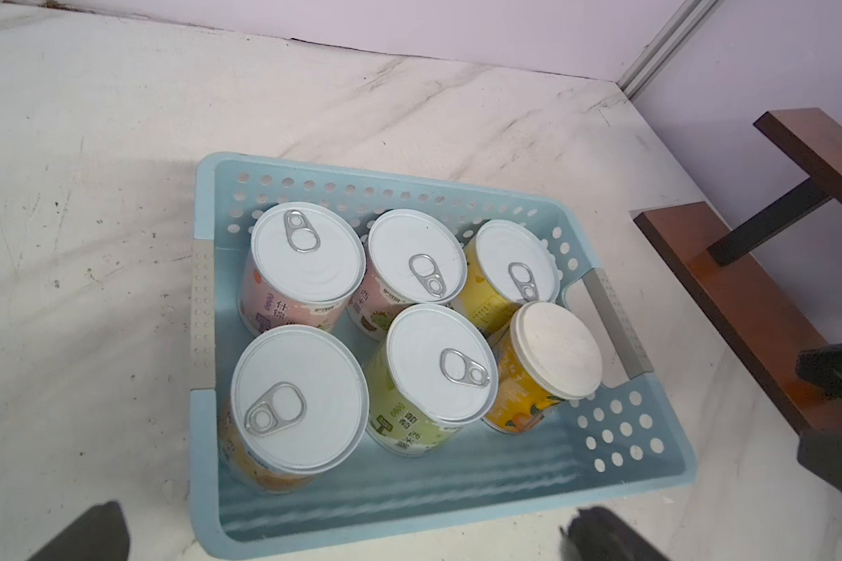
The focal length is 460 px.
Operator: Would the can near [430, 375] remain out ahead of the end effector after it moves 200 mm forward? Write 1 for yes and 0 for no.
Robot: 0
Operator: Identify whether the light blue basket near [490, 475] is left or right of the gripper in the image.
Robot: From what I can see, right.
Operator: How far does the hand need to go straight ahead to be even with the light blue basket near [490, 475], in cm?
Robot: Roughly 16.5 cm.
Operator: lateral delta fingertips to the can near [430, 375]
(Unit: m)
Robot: Roughly 0.047 m to the right.
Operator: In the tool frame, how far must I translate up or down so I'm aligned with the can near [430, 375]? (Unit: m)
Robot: The up/down offset of the can near [430, 375] from the tool axis, in the gripper frame, is 0.090 m down.
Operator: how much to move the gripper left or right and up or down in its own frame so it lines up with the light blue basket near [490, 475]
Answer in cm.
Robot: It's 9.6 cm to the right and 17.7 cm down in the gripper's frame.
